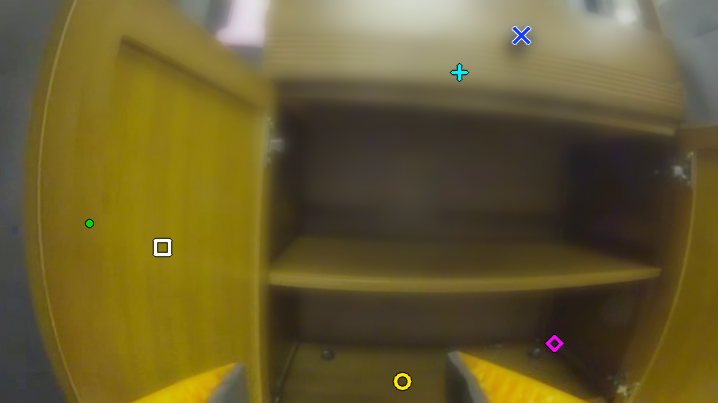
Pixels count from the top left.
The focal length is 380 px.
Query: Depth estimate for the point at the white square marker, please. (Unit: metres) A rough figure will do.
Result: around 0.21 metres
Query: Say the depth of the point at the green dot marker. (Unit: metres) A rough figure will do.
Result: around 0.14 metres
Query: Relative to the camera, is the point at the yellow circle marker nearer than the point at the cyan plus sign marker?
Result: no
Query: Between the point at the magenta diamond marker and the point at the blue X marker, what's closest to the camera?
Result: the point at the blue X marker
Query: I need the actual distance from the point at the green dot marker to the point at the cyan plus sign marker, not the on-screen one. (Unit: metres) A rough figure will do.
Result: around 0.38 metres
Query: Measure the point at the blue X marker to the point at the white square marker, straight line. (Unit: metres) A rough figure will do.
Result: around 0.43 metres
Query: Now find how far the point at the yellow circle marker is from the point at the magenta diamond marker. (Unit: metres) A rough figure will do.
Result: around 0.38 metres
